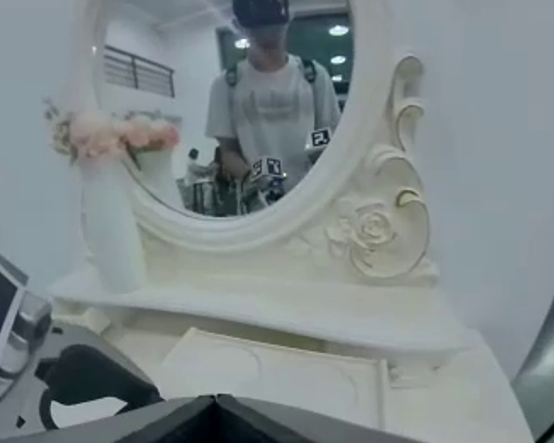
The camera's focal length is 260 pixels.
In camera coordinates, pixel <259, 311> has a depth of 33.7cm.
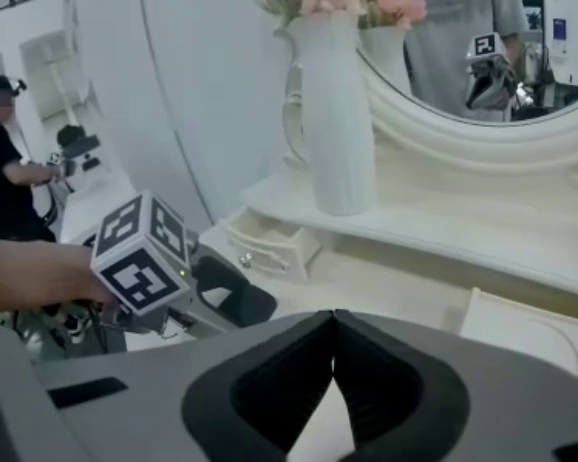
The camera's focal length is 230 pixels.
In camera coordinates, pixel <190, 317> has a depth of 24.3cm.
